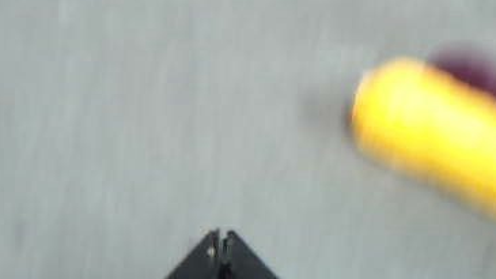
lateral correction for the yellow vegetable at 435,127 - Right.
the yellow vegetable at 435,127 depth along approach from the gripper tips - 19.0 cm.
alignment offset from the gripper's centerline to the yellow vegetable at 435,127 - Right by 11.3 cm / down by 4.2 cm.
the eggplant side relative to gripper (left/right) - Right.
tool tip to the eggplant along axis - 24.6 cm.
